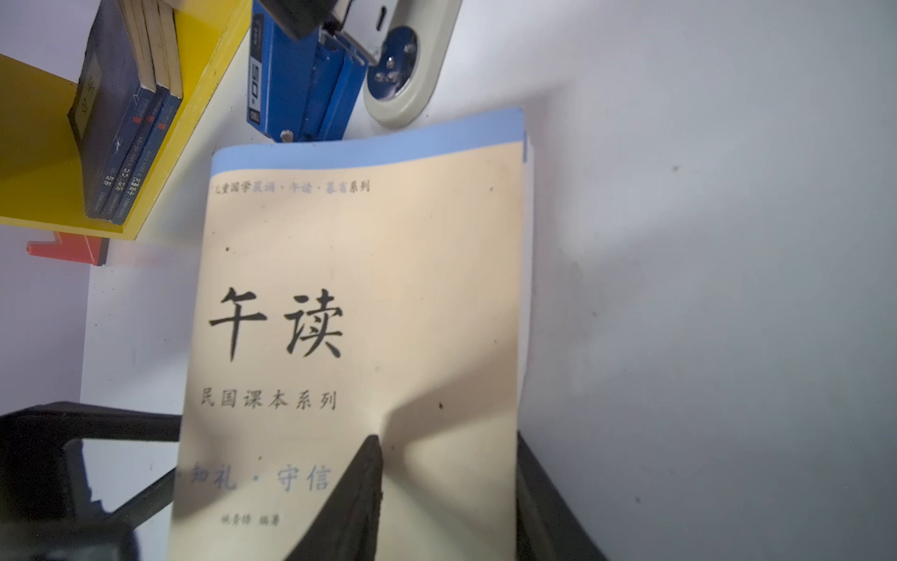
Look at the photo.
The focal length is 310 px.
| TCP delta to the blue-edged book at x=113, y=96 (meters) | 0.307 to the left, 0.096 up and 0.265 forward |
| lateral and vertical gripper move to the large cream book at x=362, y=318 (meters) | 0.025 to the left and 0.032 up |
